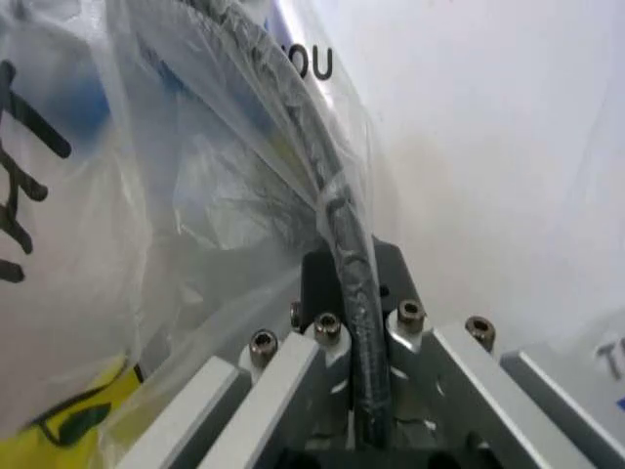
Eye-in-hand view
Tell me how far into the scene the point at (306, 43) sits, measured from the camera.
36.6 centimetres
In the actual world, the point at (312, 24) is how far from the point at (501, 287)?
32.1 centimetres
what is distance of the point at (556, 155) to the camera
31.9 centimetres
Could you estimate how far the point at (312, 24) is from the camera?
36.3 centimetres
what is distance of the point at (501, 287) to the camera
37.6 centimetres
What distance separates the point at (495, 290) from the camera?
38.0 centimetres
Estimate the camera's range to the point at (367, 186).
38.6 centimetres
